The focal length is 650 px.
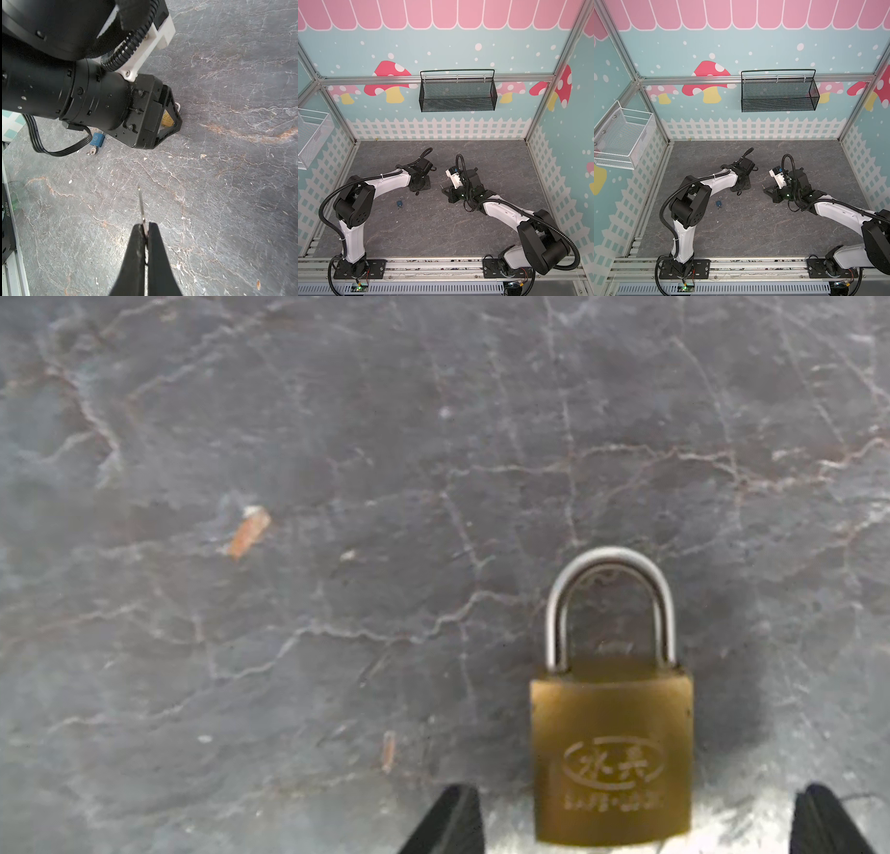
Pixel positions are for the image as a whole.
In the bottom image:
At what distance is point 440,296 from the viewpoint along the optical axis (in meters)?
0.10

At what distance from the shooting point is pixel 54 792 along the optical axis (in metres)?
0.13

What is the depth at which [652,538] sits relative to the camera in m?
0.10

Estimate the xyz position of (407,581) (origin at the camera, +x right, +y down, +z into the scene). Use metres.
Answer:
(-0.005, 0.000, 0.110)

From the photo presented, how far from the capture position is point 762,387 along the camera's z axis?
0.09 m

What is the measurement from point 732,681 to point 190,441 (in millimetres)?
93

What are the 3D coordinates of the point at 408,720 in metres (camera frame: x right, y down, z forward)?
(-0.004, 0.021, 0.116)

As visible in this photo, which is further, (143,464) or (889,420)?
(143,464)

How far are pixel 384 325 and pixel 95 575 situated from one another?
0.06 m

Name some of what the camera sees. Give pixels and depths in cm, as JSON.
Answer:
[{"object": "brass padlock", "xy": [612, 752], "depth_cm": 9.8}]

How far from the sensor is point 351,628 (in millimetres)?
114

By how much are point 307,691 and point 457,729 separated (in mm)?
24

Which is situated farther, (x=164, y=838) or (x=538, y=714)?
(x=164, y=838)

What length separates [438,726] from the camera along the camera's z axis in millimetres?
115

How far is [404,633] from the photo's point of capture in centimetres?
11.2

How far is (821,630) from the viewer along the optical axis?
99mm

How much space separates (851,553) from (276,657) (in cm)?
9.5
